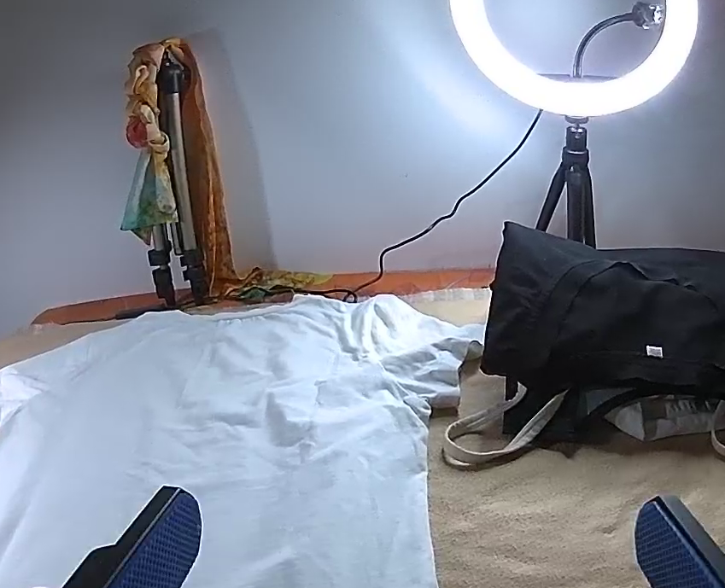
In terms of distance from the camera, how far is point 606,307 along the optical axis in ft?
1.263

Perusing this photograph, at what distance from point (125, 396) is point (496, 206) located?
480 mm

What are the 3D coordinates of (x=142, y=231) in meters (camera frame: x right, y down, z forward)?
(-0.277, -0.082, 0.624)

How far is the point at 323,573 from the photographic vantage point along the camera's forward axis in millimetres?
263

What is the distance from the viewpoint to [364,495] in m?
0.319

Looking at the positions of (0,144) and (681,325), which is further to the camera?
(0,144)

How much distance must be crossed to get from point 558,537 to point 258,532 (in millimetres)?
188

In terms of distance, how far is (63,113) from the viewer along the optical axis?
0.609m

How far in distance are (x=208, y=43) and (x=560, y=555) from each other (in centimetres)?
63.4

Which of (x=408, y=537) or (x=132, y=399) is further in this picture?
(x=132, y=399)

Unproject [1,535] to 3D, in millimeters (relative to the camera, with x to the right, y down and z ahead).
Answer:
(-282, 171, 301)

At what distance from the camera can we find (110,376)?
495 mm

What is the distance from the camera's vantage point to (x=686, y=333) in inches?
14.27

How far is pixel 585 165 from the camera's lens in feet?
1.840

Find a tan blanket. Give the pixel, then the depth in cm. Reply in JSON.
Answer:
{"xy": [624, 577], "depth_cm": 24.5}

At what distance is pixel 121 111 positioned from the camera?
0.610 metres

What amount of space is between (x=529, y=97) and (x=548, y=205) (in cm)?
14.5

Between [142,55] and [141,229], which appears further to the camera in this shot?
[141,229]
